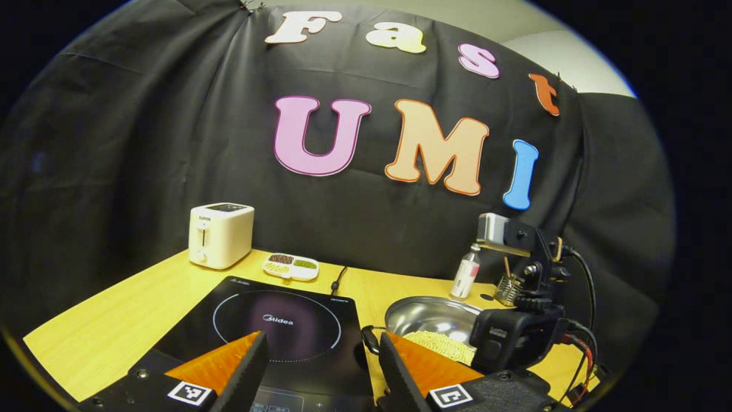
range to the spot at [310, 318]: 0.33 m
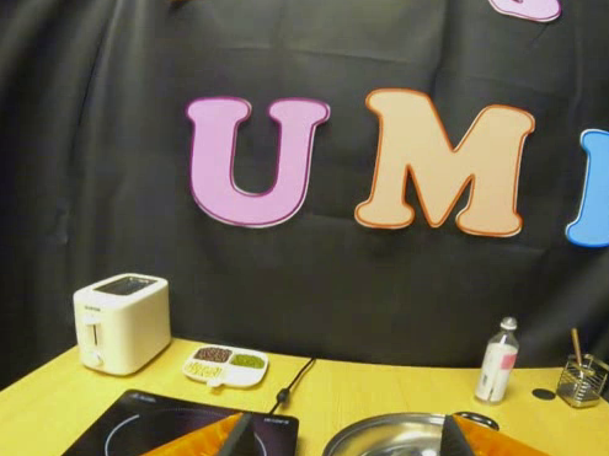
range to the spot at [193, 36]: 0.81 m
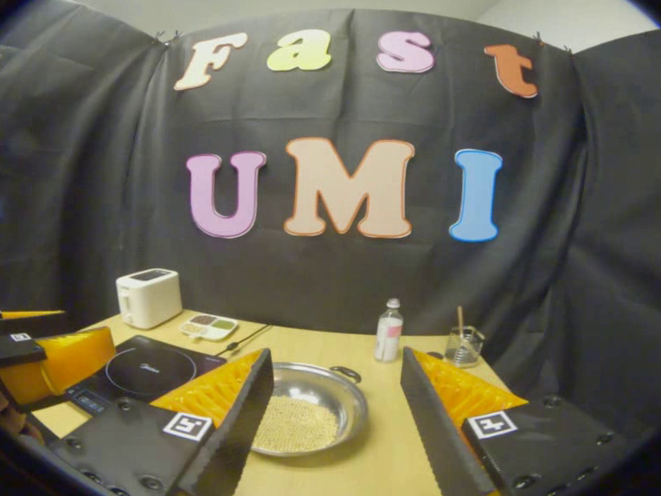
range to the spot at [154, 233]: 0.86 m
